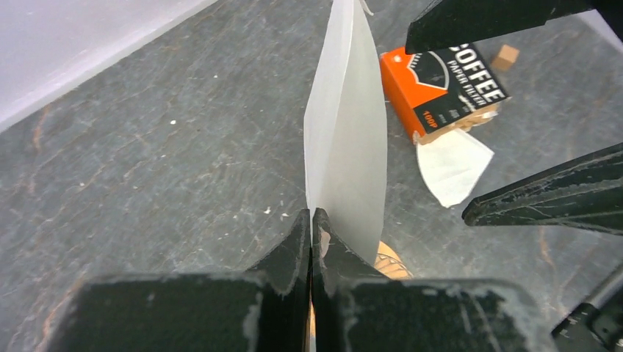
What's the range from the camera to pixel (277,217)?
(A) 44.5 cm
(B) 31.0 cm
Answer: (A) 44.5 cm
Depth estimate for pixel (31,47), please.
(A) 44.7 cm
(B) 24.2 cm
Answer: (A) 44.7 cm
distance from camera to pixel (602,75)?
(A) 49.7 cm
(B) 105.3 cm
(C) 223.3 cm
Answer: (A) 49.7 cm
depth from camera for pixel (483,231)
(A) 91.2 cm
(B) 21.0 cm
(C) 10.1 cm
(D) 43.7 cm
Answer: (D) 43.7 cm
